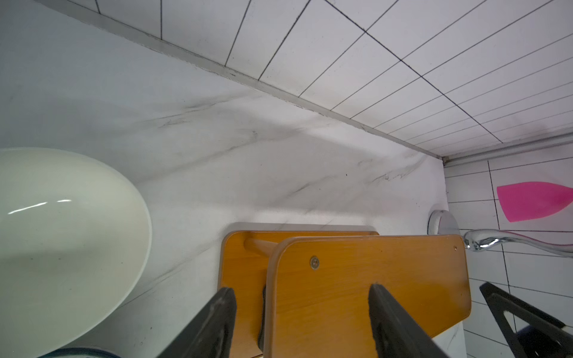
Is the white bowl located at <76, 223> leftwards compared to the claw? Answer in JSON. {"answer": true}
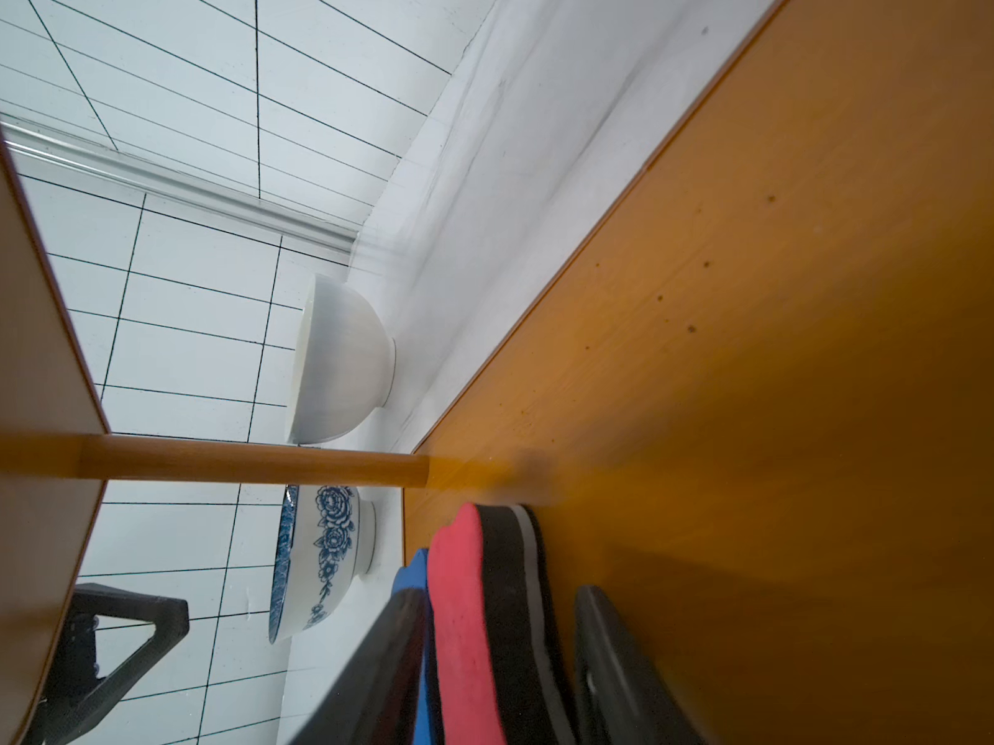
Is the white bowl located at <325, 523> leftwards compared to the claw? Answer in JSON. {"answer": true}
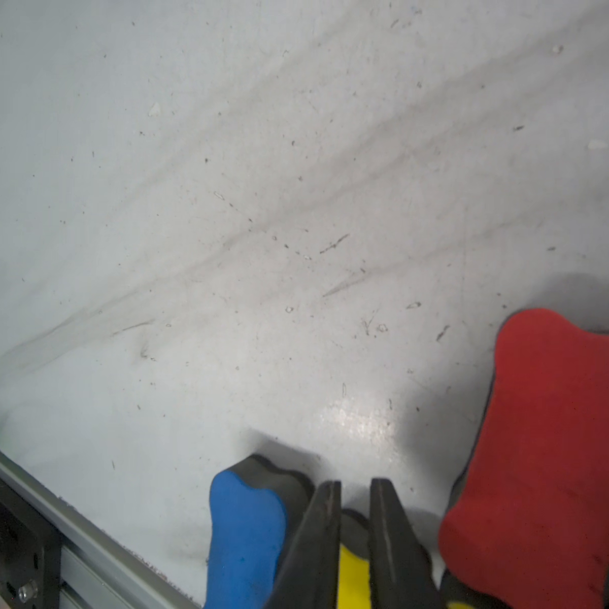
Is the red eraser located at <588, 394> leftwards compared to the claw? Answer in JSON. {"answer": false}
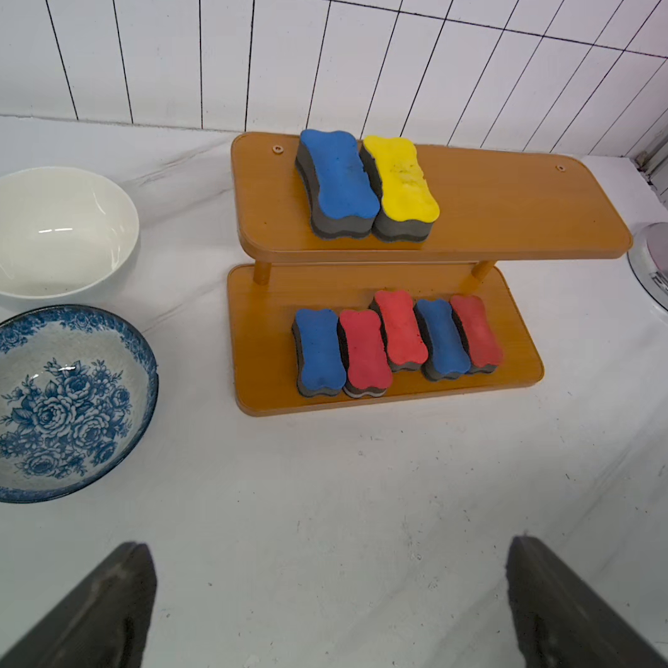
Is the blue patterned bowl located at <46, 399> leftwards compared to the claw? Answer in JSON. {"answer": true}
